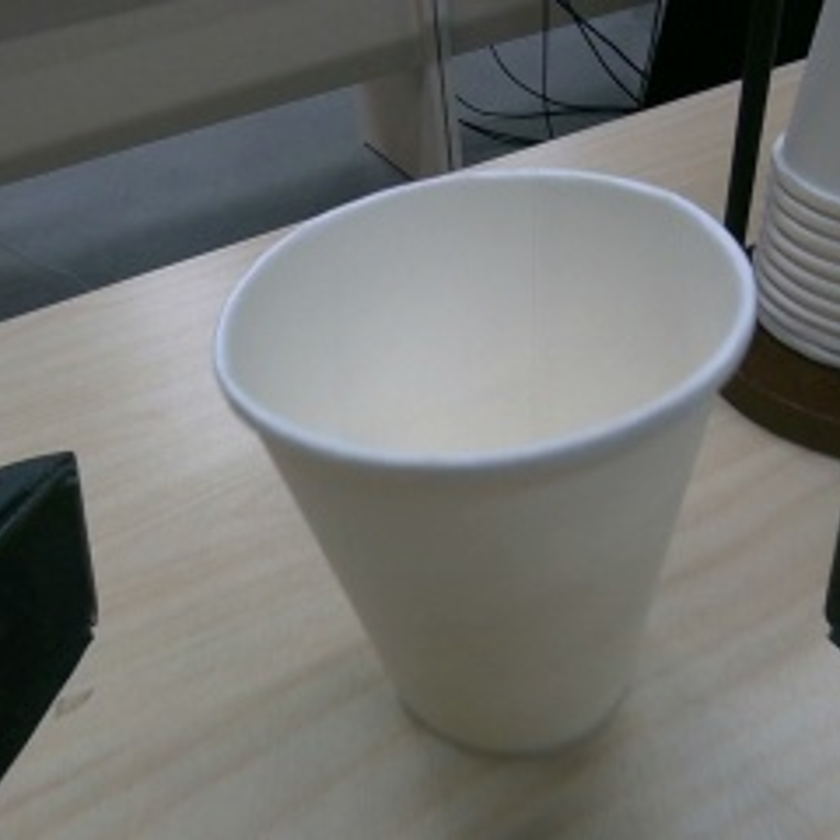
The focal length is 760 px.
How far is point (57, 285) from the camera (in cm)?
167.7
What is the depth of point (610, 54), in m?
2.01
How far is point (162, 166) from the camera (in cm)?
214.1
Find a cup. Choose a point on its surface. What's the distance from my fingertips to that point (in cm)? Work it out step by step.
Where the fingertips would meet: pixel (464, 471), depth ≈ 11.4 cm
Cup: pixel (484, 341), depth ≈ 15.1 cm
Forward = object depth - fingertip depth = 15.1 - 11.4 = 3.7 cm
Right of the fingertips ≈ 0.7 cm
Down from the fingertips ≈ -2.3 cm
Distance = sqrt(forward^2 + right^2 + down^2) = sqrt(3.7^2 + 0.7^2 + (-2.3)^2) = 4.4 cm
